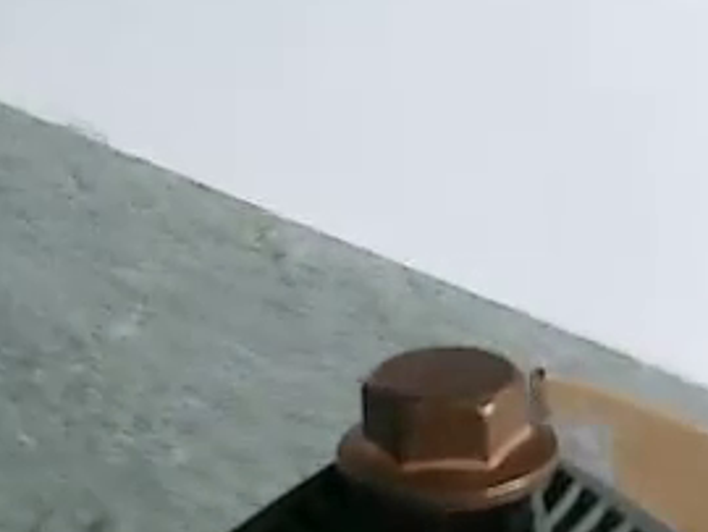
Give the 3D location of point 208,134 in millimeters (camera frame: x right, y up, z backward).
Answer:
(-57, 52, -480)

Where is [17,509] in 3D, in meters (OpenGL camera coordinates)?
(-0.083, -0.061, -0.304)

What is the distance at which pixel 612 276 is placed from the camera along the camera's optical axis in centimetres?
53.4

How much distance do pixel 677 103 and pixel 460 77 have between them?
96 mm

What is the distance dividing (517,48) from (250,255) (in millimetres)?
135

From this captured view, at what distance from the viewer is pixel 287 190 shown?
49.5 cm

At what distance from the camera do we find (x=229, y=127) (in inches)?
18.84

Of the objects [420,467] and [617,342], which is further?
[617,342]

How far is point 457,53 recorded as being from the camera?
1.546 ft

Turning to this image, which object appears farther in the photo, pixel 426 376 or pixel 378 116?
pixel 378 116

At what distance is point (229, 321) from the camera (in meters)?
0.419

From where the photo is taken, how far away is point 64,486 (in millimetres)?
318

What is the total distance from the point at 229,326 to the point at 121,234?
0.171 ft

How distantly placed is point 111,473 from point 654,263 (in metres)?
0.294

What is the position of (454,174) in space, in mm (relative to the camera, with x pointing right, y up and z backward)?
(43, 39, -499)

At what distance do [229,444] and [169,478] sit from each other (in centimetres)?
3.0

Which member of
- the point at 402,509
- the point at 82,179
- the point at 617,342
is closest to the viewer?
the point at 402,509

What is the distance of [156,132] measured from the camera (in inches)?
18.78

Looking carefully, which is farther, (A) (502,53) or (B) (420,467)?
(A) (502,53)

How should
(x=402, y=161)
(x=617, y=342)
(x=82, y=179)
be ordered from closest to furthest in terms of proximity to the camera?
(x=82, y=179) → (x=402, y=161) → (x=617, y=342)

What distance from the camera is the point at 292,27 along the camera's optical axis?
18.12 inches

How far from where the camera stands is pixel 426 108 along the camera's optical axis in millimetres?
483

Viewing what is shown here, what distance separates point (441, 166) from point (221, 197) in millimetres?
91
